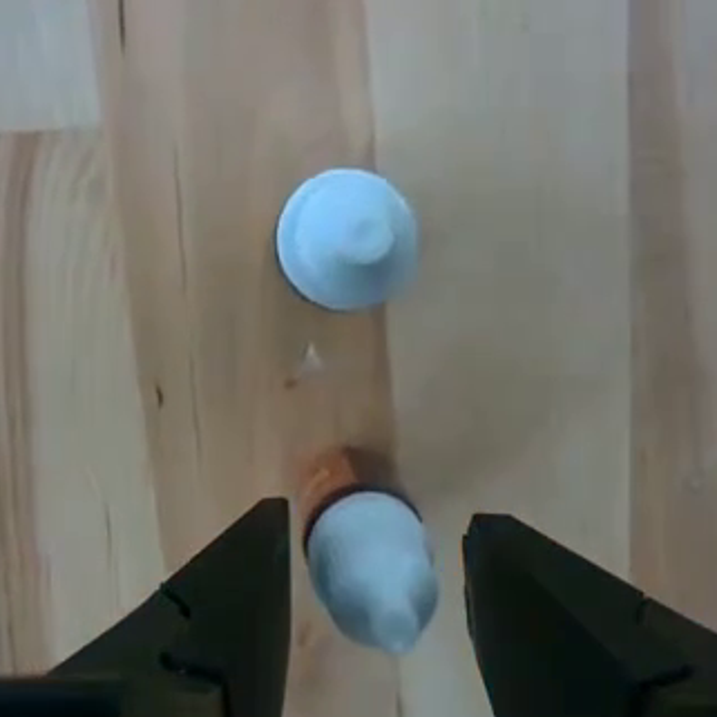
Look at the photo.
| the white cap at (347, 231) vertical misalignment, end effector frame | 4.7 cm up |
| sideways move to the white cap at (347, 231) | 0.7 cm to the left |
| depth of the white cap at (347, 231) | 7.7 cm |
